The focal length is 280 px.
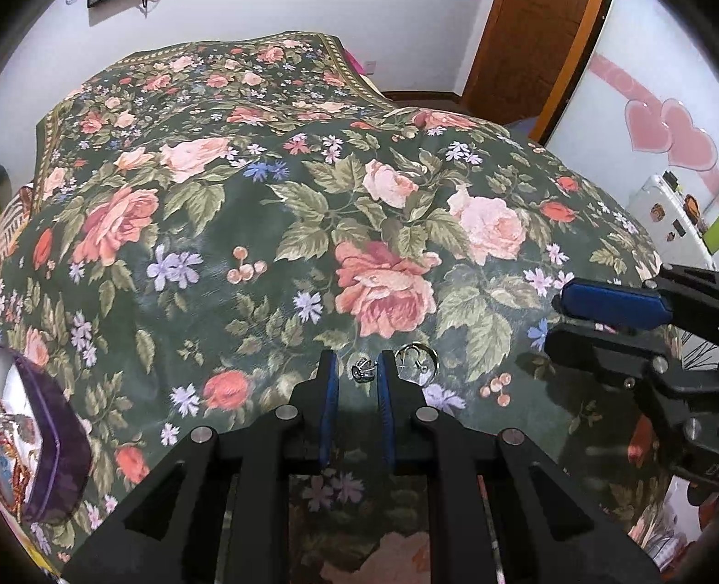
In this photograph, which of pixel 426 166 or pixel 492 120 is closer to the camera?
pixel 426 166

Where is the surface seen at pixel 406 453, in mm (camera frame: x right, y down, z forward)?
(13, 44, 67)

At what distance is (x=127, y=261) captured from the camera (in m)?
0.102

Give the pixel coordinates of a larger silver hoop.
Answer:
(417, 361)

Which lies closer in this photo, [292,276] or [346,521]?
[346,521]

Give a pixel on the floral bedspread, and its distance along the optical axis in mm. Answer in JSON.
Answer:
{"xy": [250, 232], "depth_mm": 128}

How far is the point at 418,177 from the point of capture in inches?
6.67

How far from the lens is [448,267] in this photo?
0.455 ft

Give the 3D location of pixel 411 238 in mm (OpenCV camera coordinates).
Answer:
(28, -29, 151)

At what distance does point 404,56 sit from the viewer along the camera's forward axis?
130.5 cm

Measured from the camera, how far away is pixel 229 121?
0.242 m

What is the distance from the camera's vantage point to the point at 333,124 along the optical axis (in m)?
0.182

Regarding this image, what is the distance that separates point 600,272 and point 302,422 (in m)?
0.154

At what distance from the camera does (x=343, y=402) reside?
0.377 feet

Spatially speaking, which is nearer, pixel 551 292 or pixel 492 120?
pixel 551 292

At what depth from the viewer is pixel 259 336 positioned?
4.80 inches

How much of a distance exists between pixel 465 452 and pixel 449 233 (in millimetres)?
113

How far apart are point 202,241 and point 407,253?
0.343 feet
